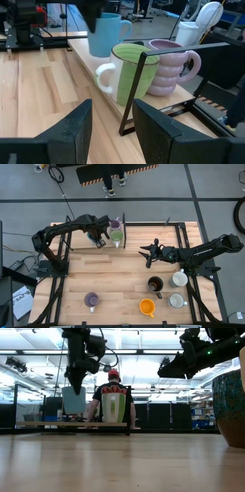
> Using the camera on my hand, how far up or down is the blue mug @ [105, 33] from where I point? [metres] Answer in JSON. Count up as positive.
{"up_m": 0.024}
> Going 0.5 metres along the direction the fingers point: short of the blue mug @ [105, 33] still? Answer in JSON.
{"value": false}
